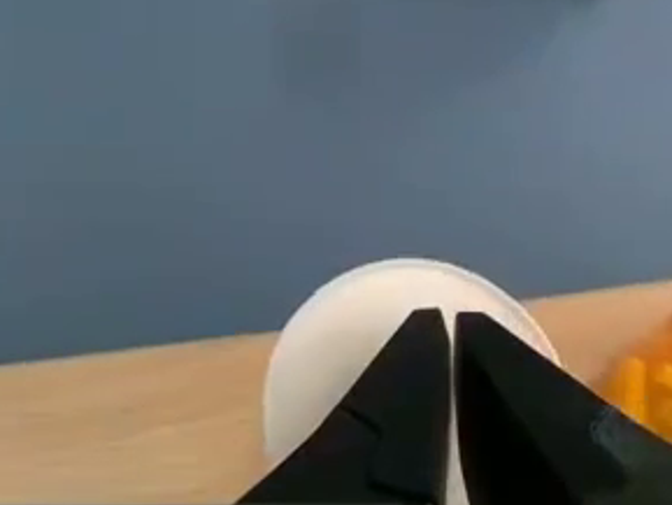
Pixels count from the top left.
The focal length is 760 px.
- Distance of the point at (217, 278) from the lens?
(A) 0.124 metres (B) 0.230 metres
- (B)
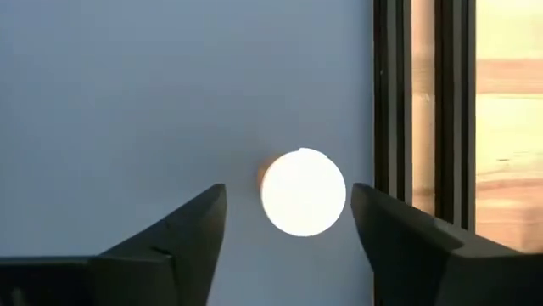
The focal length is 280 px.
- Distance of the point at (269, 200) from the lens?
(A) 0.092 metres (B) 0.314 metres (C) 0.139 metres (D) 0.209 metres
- (C)
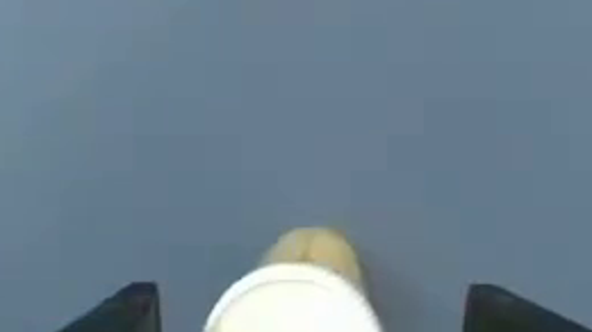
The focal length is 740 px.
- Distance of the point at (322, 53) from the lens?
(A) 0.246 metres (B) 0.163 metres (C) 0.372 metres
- (B)
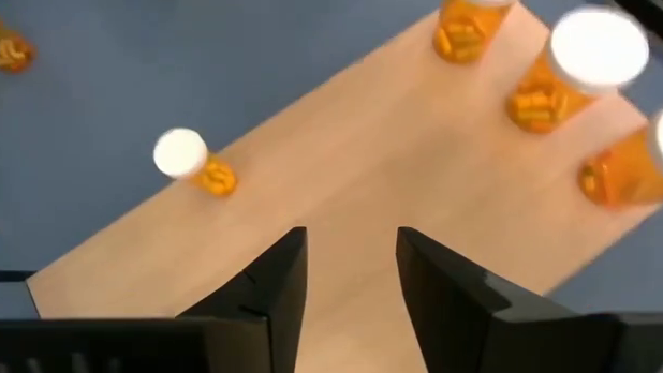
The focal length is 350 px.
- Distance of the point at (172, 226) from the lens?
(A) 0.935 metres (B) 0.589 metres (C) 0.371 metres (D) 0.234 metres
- (D)
